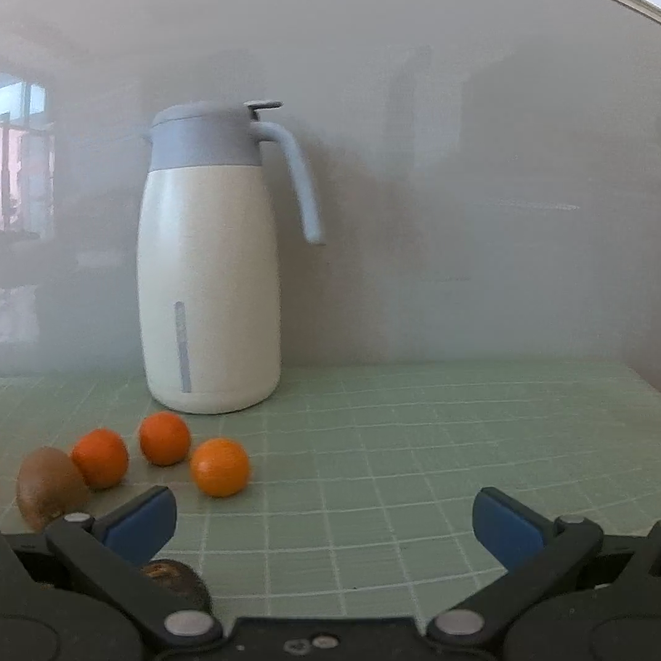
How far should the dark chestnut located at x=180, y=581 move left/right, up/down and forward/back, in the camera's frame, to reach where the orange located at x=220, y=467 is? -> 0.1cm right, 4.0cm up and 8.9cm forward
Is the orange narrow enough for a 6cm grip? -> yes
